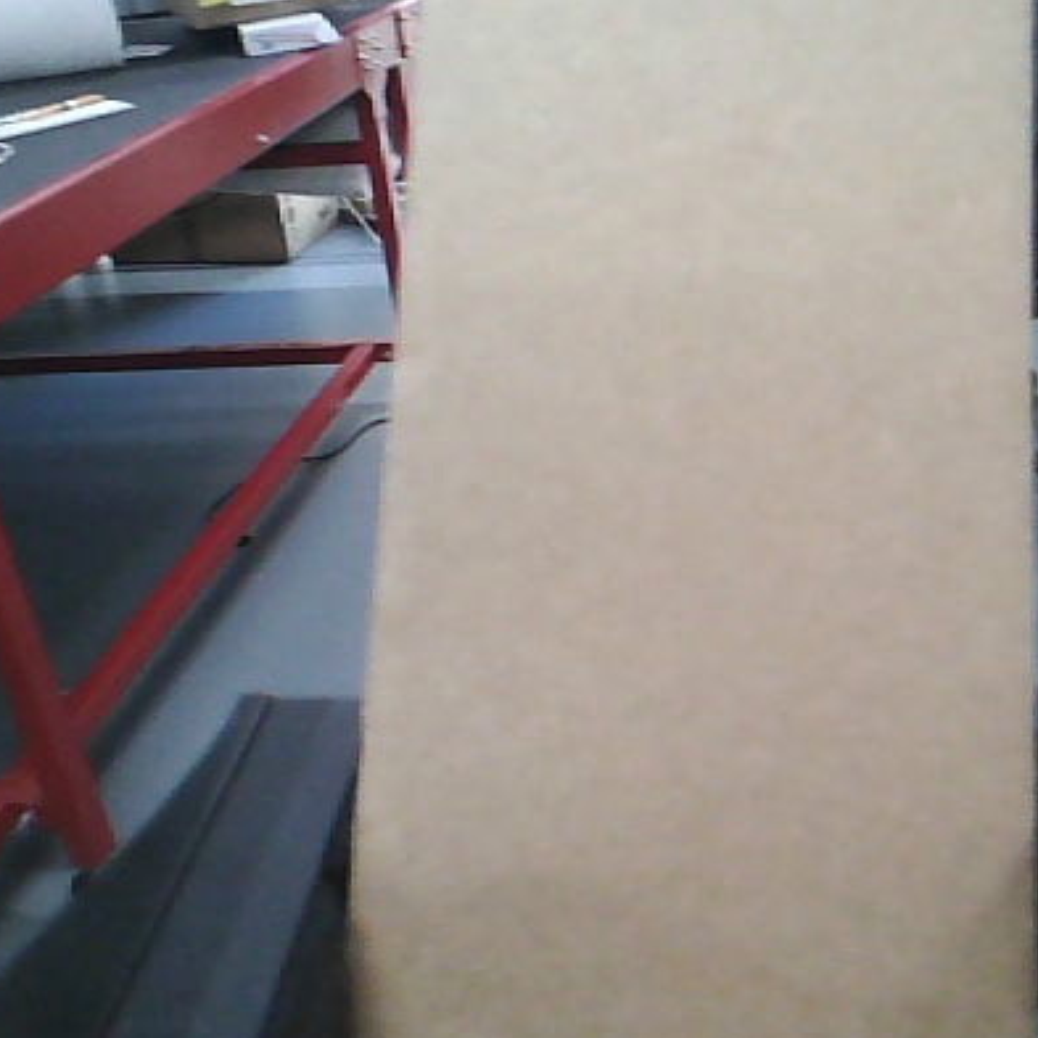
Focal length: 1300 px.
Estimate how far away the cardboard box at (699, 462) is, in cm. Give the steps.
True span ≈ 4.4 cm
Edges: (386, 462), (1031, 462)
Apparent span = 1031 - 386 = 645 px
Distance = focal length * true span / apparent span = 1300 * 4.4 / 645 = 8.9 cm
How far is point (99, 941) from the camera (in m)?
0.076
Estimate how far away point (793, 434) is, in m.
0.089
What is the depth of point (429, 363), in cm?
9.0
